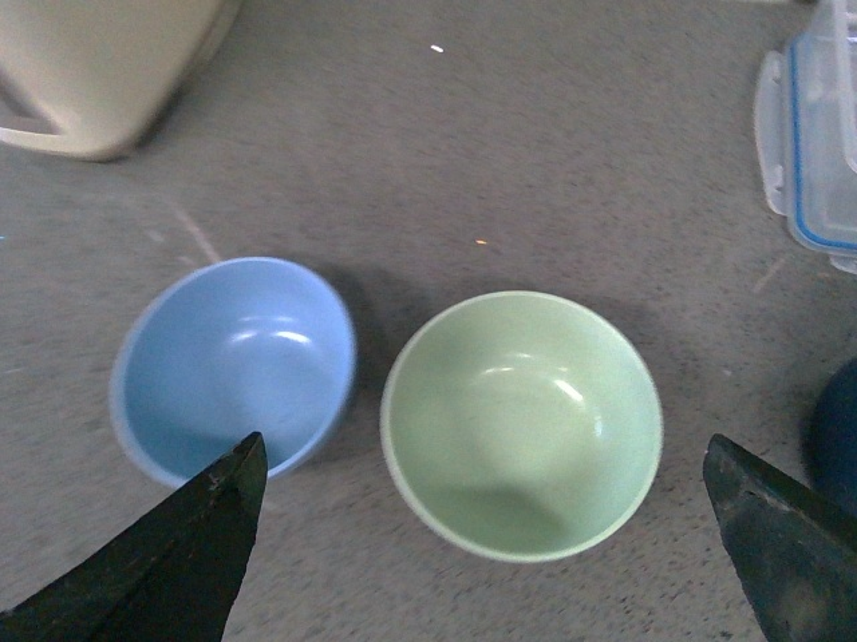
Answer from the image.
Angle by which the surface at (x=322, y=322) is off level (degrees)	66
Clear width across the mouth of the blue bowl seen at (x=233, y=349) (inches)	4.9
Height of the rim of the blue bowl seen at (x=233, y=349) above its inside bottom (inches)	2.1
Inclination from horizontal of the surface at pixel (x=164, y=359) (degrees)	70
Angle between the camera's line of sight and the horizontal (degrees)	63
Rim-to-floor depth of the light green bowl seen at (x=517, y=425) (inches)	2.3
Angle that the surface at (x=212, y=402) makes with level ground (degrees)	35
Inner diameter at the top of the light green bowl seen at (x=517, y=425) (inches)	4.9
